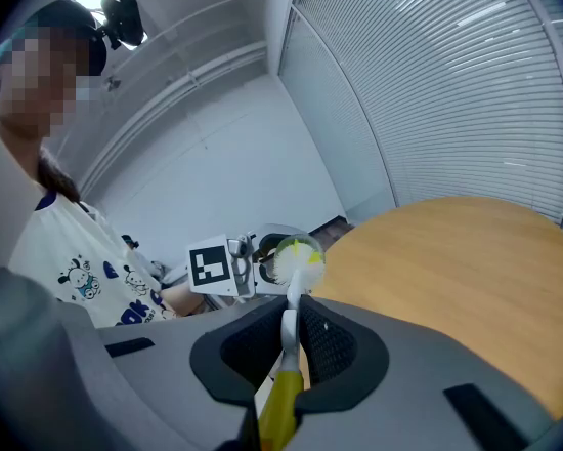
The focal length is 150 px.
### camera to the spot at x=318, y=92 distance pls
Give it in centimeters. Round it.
112 centimeters.

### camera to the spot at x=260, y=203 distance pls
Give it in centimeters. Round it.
216 centimeters.

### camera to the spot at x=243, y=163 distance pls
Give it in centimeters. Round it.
200 centimeters.

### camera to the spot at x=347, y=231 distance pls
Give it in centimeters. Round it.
212 centimeters.

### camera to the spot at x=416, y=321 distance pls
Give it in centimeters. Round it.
26 centimeters.

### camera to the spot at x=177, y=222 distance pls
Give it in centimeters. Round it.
220 centimeters.

